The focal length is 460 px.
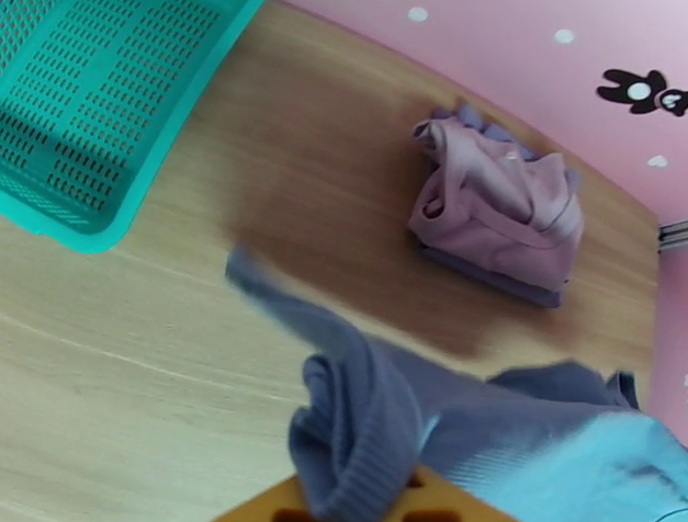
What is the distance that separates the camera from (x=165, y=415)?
380mm

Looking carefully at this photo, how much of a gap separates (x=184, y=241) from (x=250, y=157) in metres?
0.11

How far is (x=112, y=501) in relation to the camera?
13.51 inches

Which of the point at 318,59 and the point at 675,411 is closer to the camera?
the point at 318,59

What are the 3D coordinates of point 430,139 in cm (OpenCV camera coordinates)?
(9.6, -13.4, 49.5)

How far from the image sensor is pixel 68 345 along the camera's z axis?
35.3 centimetres

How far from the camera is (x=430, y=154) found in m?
0.52

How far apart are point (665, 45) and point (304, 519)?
0.57m

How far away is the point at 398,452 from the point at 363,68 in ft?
1.66

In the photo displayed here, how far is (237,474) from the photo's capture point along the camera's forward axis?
0.40m

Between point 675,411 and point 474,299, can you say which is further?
point 675,411

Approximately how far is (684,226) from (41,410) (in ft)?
3.45

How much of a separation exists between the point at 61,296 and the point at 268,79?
306 mm

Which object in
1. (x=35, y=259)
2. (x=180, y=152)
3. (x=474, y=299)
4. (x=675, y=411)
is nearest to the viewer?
(x=35, y=259)

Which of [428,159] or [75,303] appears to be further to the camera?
[428,159]

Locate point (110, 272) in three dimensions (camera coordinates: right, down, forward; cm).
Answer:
(-21.2, 1.2, 37.8)

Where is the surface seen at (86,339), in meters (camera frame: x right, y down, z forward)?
(-0.233, 0.072, 0.361)

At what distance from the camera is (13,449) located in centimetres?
31.1

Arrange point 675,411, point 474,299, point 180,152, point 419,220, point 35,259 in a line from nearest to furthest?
1. point 35,259
2. point 180,152
3. point 419,220
4. point 474,299
5. point 675,411

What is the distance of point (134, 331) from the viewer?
0.38 m

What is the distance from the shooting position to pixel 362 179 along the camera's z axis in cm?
49.2

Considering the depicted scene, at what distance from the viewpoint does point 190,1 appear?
17.01 inches

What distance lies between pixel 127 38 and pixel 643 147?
0.71 meters
